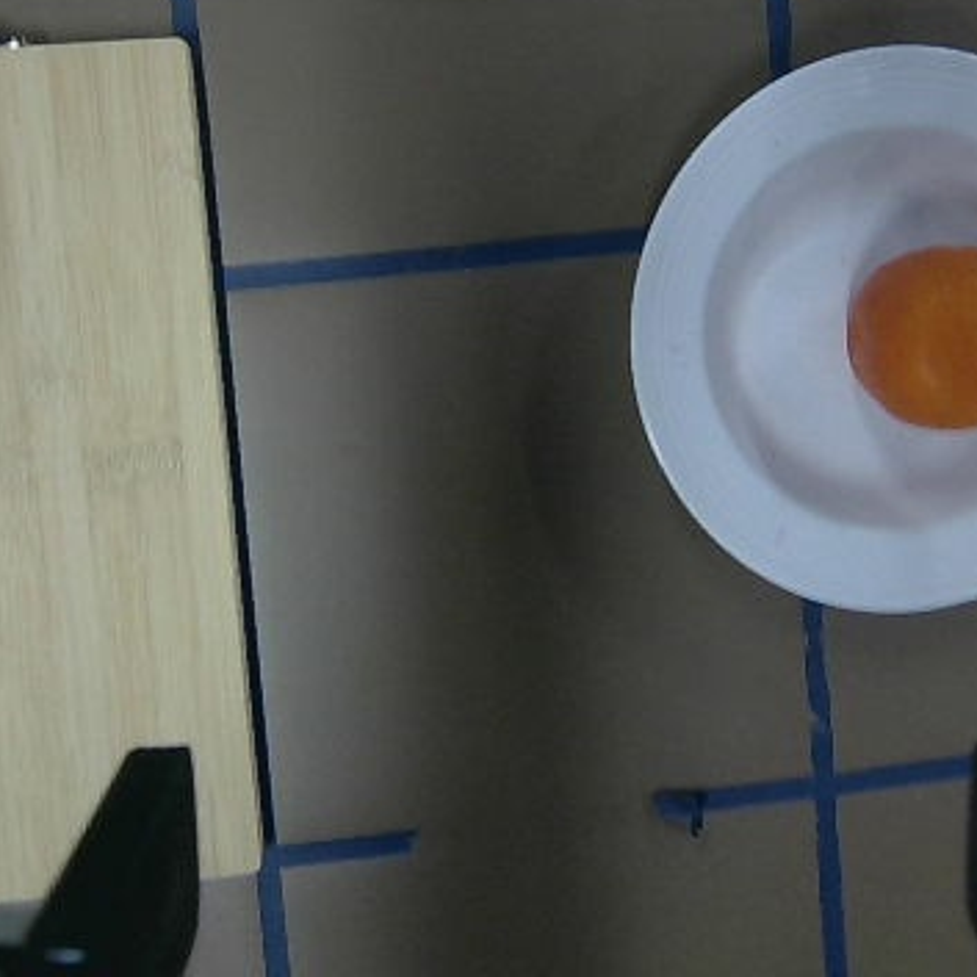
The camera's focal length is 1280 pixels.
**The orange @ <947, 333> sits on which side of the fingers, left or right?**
right

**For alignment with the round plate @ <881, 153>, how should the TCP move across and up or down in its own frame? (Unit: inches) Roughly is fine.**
right: 6 inches, then up: 3 inches

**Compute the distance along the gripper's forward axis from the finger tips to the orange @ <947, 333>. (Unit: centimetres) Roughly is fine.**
around 32 centimetres

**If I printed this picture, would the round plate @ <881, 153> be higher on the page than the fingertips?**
yes

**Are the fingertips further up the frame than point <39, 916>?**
yes

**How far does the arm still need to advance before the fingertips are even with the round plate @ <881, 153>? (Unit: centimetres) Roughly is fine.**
around 37 centimetres

